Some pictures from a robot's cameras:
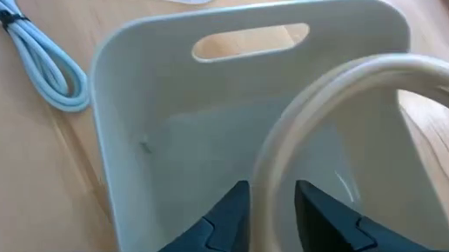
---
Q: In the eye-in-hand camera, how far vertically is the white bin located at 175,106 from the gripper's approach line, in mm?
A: 24 up
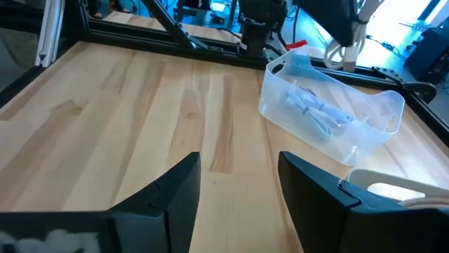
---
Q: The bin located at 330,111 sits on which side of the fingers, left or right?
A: right
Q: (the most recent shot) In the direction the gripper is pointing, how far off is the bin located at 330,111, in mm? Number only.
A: 197
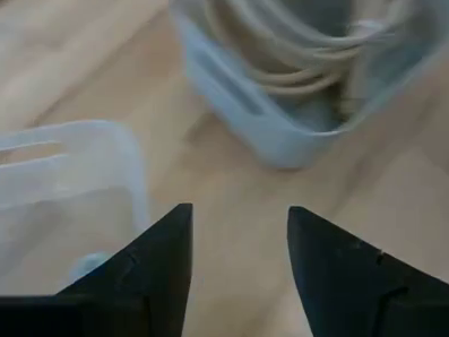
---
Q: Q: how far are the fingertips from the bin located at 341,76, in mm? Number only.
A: 193
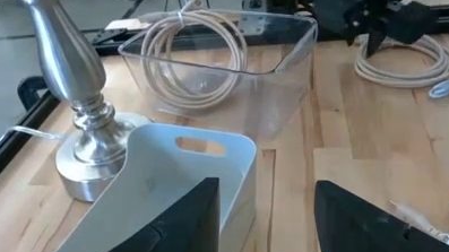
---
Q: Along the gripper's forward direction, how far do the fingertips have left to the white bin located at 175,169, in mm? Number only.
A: 263
